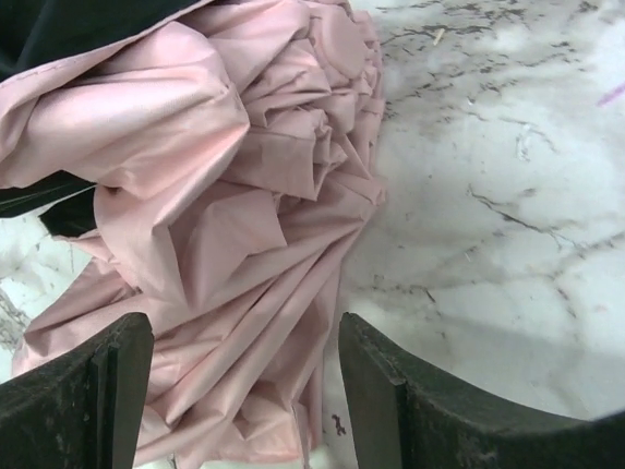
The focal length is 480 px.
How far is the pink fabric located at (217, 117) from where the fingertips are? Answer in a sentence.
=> The gap is 68 millimeters.
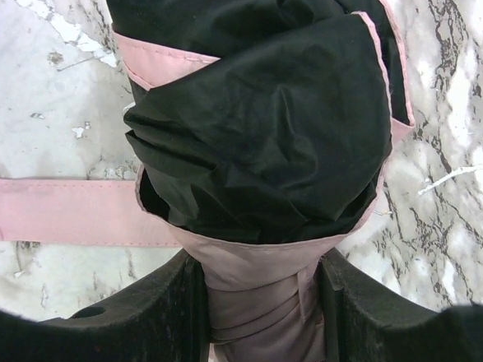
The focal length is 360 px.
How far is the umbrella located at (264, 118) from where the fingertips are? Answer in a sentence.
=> The gap is 74 millimeters.
